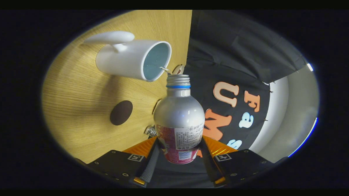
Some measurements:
Guess how far the silver bottle at x=179, y=116 is from the lens.
92mm

What is the depth value of the surface at x=225, y=153?
66mm

Estimate the real-world distance between the surface at x=147, y=146 and the silver bottle at x=179, y=116.
61mm

Estimate the distance from the camera to the surface at x=147, y=146.
98mm

Distance of the surface at x=166, y=140 from the lens?
103mm

